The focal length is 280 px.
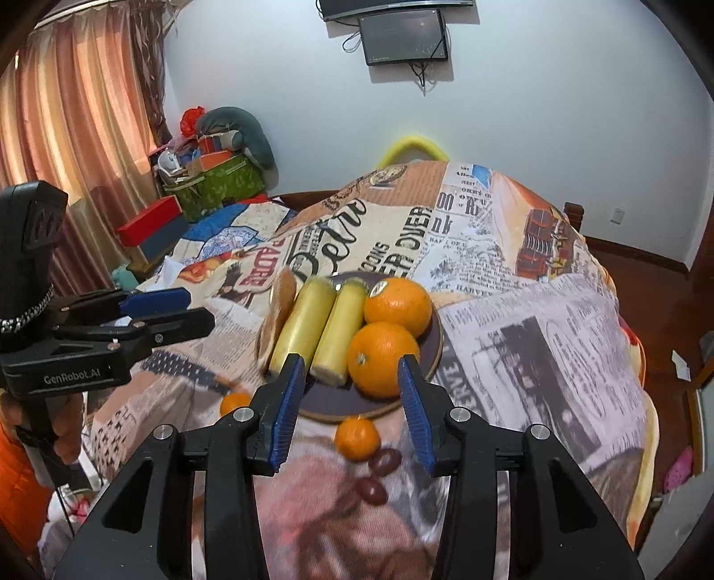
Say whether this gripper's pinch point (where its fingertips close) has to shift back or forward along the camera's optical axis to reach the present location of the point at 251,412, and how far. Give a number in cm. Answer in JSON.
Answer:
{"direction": "back", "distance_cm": 5.4}

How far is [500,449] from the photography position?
0.062 metres

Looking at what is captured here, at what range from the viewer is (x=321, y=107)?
1.266 meters

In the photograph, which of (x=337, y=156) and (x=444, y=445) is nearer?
(x=444, y=445)

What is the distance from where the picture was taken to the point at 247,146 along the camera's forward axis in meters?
1.421

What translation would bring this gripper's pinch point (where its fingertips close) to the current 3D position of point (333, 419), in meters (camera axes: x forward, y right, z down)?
(0.083, -0.014, 0.065)

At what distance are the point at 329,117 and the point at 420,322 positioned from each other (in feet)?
4.799

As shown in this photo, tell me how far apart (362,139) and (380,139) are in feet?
0.338

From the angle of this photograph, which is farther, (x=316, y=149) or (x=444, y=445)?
(x=316, y=149)

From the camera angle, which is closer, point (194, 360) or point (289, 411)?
point (289, 411)

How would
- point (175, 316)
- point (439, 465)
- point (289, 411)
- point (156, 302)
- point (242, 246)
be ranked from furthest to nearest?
point (242, 246), point (156, 302), point (175, 316), point (289, 411), point (439, 465)

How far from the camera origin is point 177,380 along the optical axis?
0.850 ft

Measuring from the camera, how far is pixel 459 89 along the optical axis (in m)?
0.962

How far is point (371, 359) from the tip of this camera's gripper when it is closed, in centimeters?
8.1

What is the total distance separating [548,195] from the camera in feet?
3.689

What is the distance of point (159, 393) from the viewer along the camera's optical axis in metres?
0.248

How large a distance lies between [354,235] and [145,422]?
1.411ft

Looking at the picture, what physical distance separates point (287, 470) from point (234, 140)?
1.701m

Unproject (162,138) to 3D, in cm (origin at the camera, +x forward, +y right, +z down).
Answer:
(143.9, -137.1, -115.4)

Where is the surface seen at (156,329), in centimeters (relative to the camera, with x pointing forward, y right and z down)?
(12.4, -10.5, 1.8)

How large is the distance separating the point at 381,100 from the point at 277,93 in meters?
0.625

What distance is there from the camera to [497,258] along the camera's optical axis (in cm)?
36.4

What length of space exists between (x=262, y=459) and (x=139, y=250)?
3.830 ft

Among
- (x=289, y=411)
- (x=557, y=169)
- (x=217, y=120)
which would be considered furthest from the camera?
(x=217, y=120)

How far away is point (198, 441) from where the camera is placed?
65 millimetres

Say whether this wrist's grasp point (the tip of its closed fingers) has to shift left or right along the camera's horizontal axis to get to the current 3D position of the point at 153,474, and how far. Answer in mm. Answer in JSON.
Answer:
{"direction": "left", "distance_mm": 50}

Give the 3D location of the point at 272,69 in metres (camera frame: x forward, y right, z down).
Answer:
(1.151, -0.441, -1.310)
